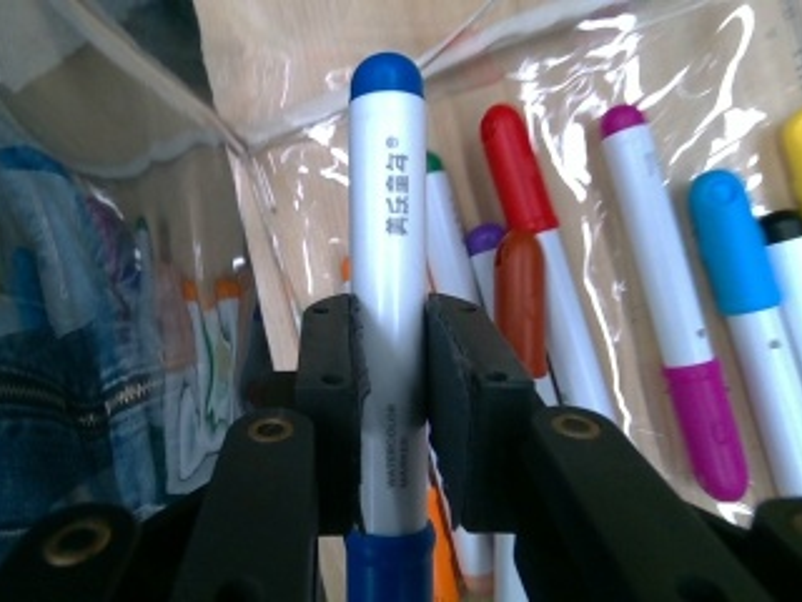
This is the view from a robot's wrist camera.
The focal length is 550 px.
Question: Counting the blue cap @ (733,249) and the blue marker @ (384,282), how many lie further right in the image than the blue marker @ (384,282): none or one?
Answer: one

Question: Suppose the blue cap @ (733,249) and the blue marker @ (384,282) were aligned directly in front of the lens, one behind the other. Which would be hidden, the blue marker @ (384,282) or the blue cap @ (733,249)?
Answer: the blue cap

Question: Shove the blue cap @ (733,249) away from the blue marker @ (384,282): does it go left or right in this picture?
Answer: right

